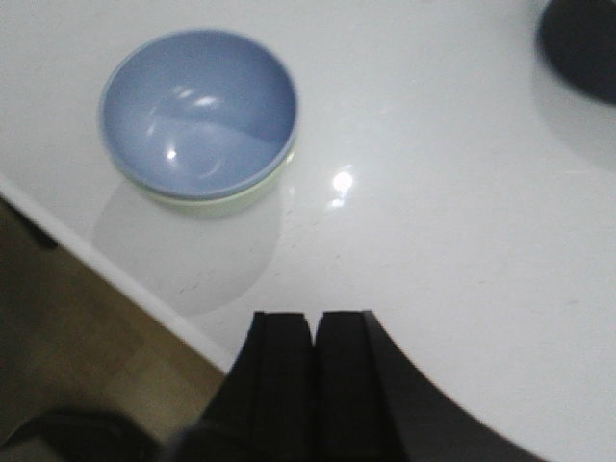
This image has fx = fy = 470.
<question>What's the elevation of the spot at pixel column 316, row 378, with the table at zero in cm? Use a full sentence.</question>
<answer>Relative to the table, the height of the spot at pixel column 316, row 378 is 23.2 cm.</answer>
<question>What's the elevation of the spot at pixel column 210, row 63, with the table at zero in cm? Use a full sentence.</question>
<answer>Measured up from the table, the spot at pixel column 210, row 63 is at 5.7 cm.</answer>
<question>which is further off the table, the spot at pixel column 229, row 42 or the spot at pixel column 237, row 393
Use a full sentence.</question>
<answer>The one that's higher is the spot at pixel column 237, row 393.</answer>
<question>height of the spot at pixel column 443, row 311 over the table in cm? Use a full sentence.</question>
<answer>The spot at pixel column 443, row 311 is 0.0 cm above the table.</answer>
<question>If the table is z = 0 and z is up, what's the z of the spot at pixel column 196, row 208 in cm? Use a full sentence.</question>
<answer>Relative to the table, the height of the spot at pixel column 196, row 208 is 5.1 cm.</answer>
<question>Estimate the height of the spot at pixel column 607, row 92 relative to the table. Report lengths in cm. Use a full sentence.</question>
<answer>Measured up from the table, the spot at pixel column 607, row 92 is at 1.6 cm.</answer>
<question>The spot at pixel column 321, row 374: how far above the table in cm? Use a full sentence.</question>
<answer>The spot at pixel column 321, row 374 is 23.1 cm above the table.</answer>
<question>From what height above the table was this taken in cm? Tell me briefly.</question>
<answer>The camera is 32.9 cm above the table.</answer>
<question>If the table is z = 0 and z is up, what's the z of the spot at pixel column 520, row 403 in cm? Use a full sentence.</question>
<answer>Relative to the table, the height of the spot at pixel column 520, row 403 is 0.0 cm.</answer>
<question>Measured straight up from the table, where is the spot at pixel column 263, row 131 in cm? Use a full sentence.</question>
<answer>Measured up from the table, the spot at pixel column 263, row 131 is at 3.0 cm.</answer>
